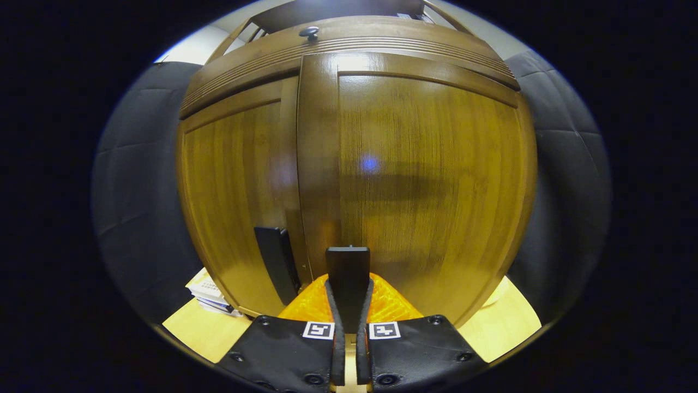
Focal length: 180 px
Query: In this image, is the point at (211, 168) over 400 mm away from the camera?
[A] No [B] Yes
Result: A
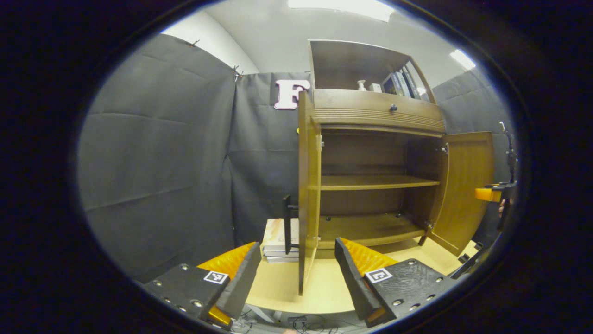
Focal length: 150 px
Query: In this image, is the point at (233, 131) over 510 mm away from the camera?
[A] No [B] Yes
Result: B
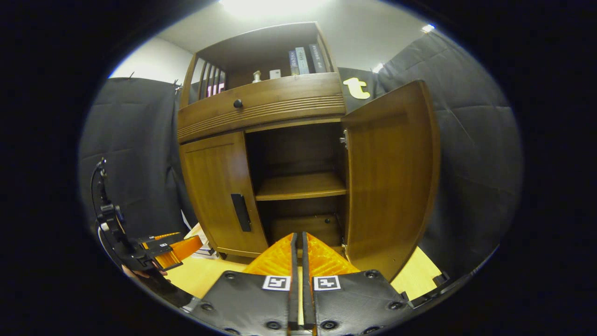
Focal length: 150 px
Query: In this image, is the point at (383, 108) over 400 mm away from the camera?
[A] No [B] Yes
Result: A
